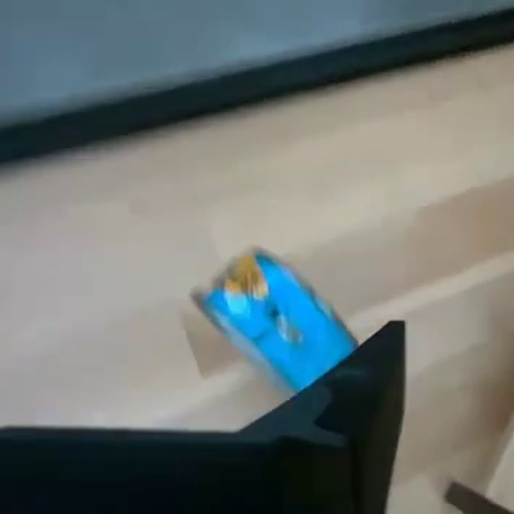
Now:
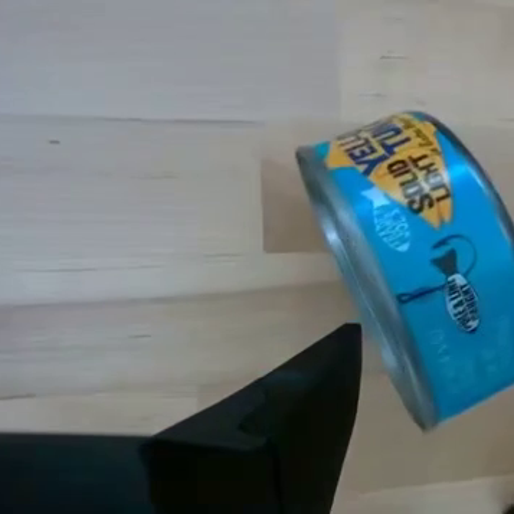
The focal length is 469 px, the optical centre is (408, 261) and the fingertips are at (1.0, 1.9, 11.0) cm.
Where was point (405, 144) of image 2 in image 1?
[239, 267]
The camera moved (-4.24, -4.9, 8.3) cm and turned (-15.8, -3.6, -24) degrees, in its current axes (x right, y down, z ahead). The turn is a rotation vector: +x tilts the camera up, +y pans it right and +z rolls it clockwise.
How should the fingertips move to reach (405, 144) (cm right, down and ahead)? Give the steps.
In image 1: (239, 267)
Lens distortion: small
With the camera's turn undone = (239, 267) rotated by (15.8, 3.6, 24) degrees = (303, 73)
Parallax in x = 303 - 405 = -102 px
Pixels from centre = 303 - 408 = -105 px
Depth = (focal length * move right - pixels from centre * move ahead) / parallax = (469 * (-4.24) - (-105) * 8.3) / (-102) = (-1988.56 - (-871.5)) / (-102) = -1117.06 / (-102) = 11.0 cm
Right of the camera = (x - centre x) * depth / focal length = (405 - 408) * 11.0 / 469 = -0.1 cm
Down from the camera = (y - centre y) * depth / focal length = (144 - 261) * 11.0 / 469 = -2.7 cm
Offset = (right, down, depth) - fingertips = (-0.1, -2.7, 11.0) - (1.0, 1.9, 11.0) = (-1.1, -4.6, 0.0) cm
Is that point where the fingertips would close? no
